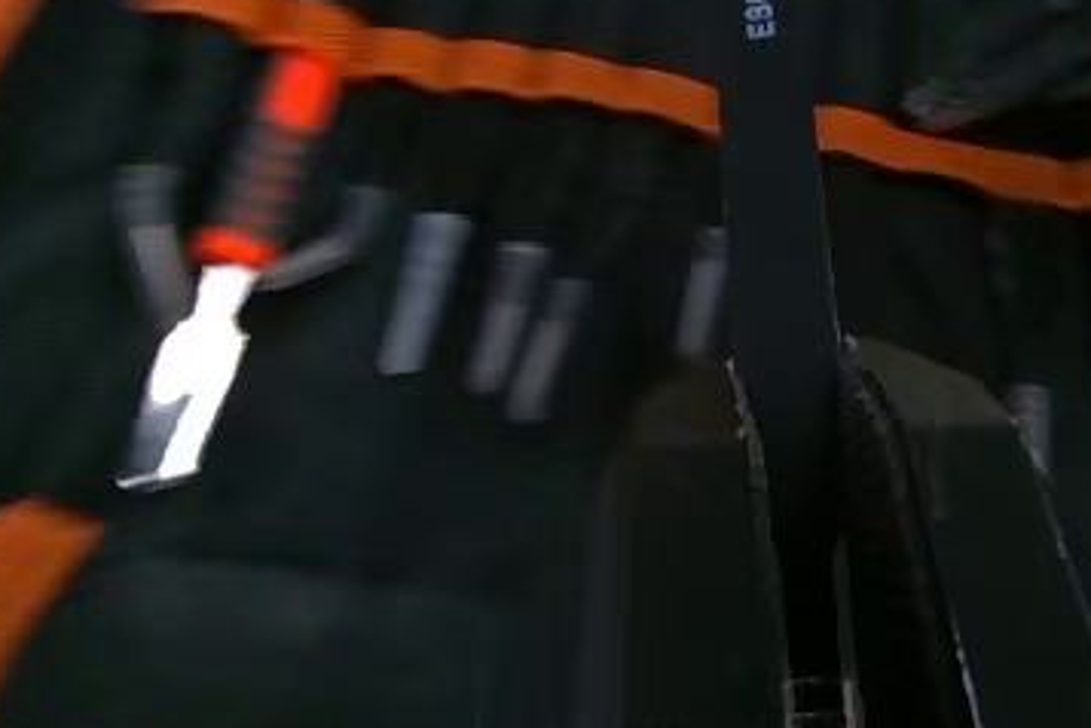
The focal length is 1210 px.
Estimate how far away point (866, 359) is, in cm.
9.2
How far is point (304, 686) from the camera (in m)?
0.145
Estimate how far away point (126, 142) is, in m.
0.181
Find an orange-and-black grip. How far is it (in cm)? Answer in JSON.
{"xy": [301, 90], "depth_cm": 19.1}
